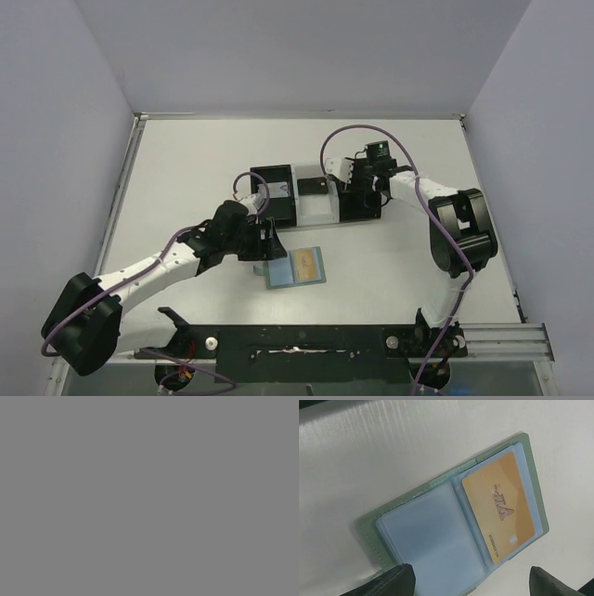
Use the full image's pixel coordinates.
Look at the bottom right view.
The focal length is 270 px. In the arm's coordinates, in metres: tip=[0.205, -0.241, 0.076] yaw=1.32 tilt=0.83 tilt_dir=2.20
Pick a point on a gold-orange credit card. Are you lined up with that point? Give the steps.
Gold-orange credit card: at (497, 507)
Spot straight below the gripper: (417, 534)
Error right in the picture ≈ 0.073 m
Error up in the picture ≈ 0.013 m
Picture right, in the arm's axes = (cos(yaw), sin(yaw)) = (cos(1.32), sin(1.32)) = (0.248, 0.969)
Picture up, in the arm's axes = (-sin(yaw), cos(yaw)) = (-0.969, 0.248)
Move = error right * picture right + error up * picture up = 0.073 * (0.248, 0.969) + 0.013 * (-0.969, 0.248) = (0.006, 0.074) m
New position = tip + move = (0.205, -0.241) + (0.006, 0.074) = (0.211, -0.167) m
Length of the move = sqrt(0.006^2 + 0.074^2) = 0.074 m
Lined up (within 0.02 m)? 0.074 >= 0.02, so no
